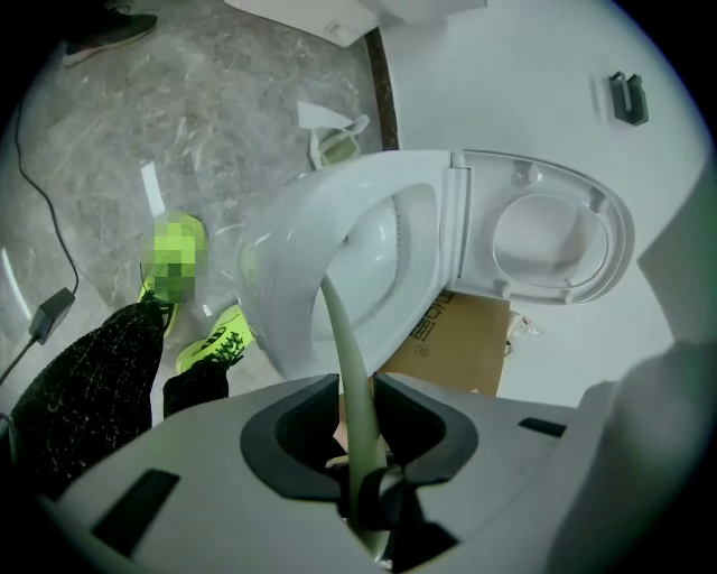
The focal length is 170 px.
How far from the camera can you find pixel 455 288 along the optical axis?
0.487 meters

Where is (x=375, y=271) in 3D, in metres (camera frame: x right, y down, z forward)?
(0.056, -0.055, 0.499)

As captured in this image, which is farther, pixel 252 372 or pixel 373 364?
pixel 252 372

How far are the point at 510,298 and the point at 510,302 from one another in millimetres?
110

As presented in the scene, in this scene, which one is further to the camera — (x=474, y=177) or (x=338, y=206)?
(x=474, y=177)

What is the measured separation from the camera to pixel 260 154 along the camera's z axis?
1.246 ft

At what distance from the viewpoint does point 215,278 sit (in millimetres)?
407

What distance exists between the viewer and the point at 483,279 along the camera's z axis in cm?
43.3

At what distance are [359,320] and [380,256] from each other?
0.652 ft

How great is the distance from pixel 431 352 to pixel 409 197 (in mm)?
369

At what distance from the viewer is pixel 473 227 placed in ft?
1.229

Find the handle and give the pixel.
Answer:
(348, 392)

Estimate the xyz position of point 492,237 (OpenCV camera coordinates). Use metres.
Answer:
(0.337, -0.133, 0.347)

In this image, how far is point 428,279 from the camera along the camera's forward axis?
43.1 cm

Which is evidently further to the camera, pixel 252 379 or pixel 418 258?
pixel 252 379

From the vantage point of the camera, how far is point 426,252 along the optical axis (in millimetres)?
419

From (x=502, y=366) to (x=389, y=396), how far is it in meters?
0.423

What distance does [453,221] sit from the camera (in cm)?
37.1
